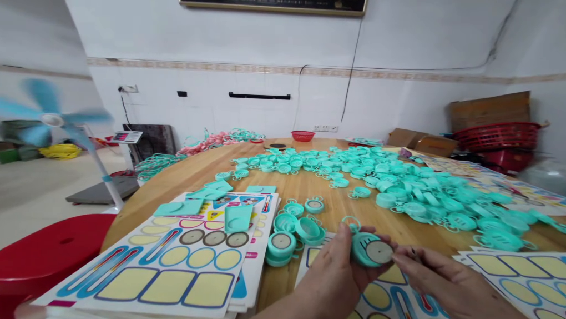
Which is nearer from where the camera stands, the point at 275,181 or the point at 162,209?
the point at 162,209

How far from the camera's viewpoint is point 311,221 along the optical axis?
35.5cm

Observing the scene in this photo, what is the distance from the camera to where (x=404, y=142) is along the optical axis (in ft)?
5.152

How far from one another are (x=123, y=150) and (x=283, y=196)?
7.099 feet

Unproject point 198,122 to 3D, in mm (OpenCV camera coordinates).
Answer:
(-772, -457, 1632)

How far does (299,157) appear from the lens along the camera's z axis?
0.720m

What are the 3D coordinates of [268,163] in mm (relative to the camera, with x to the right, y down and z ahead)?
(-56, 21, 680)

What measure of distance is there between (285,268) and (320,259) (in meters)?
0.114

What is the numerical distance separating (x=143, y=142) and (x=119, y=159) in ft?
1.468

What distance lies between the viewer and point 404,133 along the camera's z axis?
1.578 meters

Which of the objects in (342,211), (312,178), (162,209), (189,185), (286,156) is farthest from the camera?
(286,156)

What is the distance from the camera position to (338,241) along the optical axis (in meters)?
0.226

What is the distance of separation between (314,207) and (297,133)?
795 millimetres

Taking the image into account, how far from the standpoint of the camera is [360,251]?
22.2 centimetres

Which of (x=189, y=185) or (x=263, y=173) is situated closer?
(x=189, y=185)

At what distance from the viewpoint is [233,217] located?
0.364 metres

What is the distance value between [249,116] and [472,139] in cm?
202.0

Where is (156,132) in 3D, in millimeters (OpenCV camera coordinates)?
(-1239, -362, 1780)

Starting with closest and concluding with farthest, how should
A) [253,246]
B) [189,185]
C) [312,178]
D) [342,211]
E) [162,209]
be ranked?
1. [253,246]
2. [162,209]
3. [342,211]
4. [189,185]
5. [312,178]

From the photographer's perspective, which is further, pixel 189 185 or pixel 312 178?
pixel 312 178

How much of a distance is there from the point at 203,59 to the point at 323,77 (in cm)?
100.9

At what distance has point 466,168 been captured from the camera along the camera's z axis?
76.0 centimetres

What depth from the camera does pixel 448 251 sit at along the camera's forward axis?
0.321m
